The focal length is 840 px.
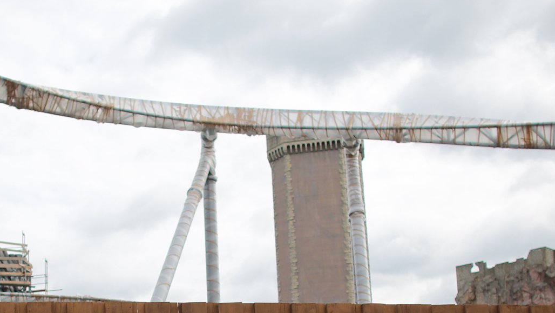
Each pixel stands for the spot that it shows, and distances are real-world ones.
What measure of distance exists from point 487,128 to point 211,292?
36.4 feet

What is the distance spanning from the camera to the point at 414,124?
30.0 metres

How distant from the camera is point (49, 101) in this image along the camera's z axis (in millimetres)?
27737

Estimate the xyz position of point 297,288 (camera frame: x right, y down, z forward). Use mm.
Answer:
(1778, 11968, 76272)

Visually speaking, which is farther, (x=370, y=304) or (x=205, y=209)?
(x=205, y=209)

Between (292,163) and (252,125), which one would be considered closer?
(252,125)

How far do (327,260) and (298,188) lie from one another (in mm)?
7276

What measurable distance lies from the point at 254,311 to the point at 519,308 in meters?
2.92

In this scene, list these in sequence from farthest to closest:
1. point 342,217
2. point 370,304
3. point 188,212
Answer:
1. point 342,217
2. point 188,212
3. point 370,304

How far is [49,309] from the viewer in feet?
26.1

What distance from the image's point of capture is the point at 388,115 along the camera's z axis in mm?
29991

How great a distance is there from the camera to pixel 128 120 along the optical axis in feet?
94.5

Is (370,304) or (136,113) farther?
(136,113)

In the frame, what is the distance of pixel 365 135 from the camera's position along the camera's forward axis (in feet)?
99.2

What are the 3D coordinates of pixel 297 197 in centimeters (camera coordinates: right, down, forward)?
(181, 373, 7740)

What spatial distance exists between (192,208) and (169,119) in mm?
3580

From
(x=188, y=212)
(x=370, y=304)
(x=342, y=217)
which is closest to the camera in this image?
(x=370, y=304)

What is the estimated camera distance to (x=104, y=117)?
28.4 m

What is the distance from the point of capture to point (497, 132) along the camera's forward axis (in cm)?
3007

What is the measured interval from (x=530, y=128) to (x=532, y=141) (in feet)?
1.47

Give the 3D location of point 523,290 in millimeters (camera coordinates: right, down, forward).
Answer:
(11536, 6377, 41047)

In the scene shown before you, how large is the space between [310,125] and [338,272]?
45422 millimetres

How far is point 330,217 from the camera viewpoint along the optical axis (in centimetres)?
7594
